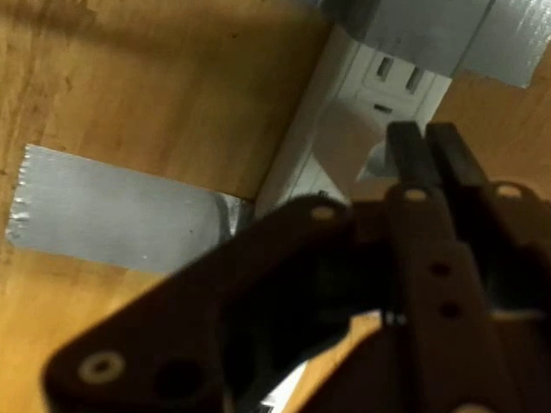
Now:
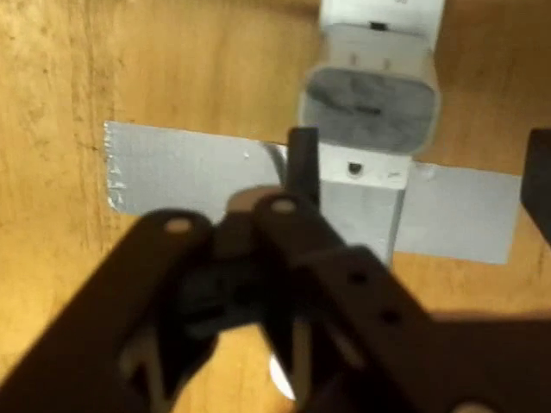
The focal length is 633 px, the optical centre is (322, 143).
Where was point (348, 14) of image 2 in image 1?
[359, 92]
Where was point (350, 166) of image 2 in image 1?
hidden
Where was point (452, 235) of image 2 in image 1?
hidden
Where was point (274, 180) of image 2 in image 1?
[210, 229]
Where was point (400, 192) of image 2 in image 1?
hidden
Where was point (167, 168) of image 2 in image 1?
[90, 204]
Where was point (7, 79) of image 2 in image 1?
out of view
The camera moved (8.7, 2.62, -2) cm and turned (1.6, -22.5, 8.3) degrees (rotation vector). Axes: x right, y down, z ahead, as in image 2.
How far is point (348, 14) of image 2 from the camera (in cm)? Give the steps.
In image 1: (359, 92)
Lens distortion: small
Corrected for the turn = (359, 92) rotated by (-1.6, 22.5, -8.3) degrees = (620, 81)
Disparity in x = 620 - 348 = 272 px
Pixels from centre = 620 - 322 = 298 px
Depth = (focal length × move right - pixels from centre × move ahead) / disparity = (633 × 8.7 - 298 × (-2)) / 272 = (5507.1 - (-596)) / 272 = 6103.1 / 272 = 22.4 cm
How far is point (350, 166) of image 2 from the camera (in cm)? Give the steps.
In image 1: hidden, so can't triangulate
Depth ≈ 25.2 cm
